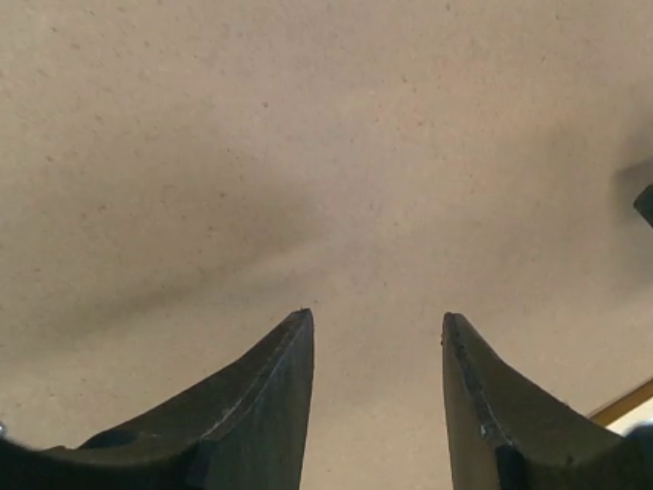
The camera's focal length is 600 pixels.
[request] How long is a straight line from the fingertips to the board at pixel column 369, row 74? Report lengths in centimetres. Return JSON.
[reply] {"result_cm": 7.0}
